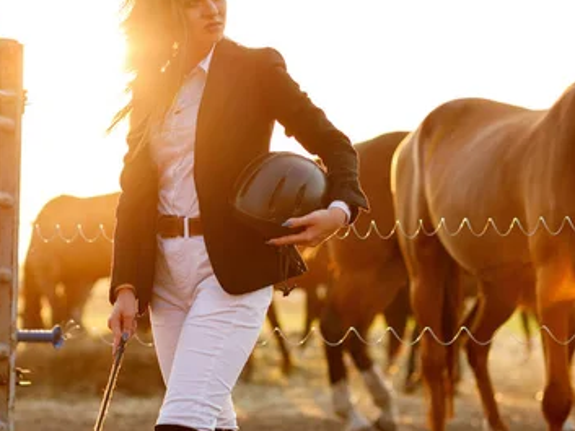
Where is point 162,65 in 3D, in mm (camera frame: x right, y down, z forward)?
(-361, -432, 3662)

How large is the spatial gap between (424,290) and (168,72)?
4.22 metres

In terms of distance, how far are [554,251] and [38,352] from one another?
764 centimetres

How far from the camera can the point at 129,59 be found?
12.2ft

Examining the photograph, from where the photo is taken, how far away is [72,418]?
1033cm

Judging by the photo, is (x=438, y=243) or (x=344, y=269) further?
(x=344, y=269)

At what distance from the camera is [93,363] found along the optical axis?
12.3 m

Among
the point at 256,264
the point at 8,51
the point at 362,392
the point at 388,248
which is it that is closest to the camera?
the point at 256,264

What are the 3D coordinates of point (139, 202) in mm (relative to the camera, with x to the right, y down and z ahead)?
(-416, -37, 3588)

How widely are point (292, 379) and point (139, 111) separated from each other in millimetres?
11115

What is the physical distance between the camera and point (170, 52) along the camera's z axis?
11.9ft

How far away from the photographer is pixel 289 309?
5681 cm

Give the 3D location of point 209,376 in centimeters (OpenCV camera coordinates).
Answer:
(-20, 42, 332)

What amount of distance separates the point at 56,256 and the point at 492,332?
6.32 metres

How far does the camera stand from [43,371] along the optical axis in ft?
40.1

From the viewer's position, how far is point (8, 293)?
5005mm

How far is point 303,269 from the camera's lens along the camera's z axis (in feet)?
12.1

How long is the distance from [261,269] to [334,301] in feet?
20.4

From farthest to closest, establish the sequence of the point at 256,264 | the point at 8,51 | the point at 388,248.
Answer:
1. the point at 388,248
2. the point at 8,51
3. the point at 256,264

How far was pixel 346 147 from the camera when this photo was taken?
3.53 meters

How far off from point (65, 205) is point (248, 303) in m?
8.95

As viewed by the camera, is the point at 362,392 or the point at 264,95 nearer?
the point at 264,95
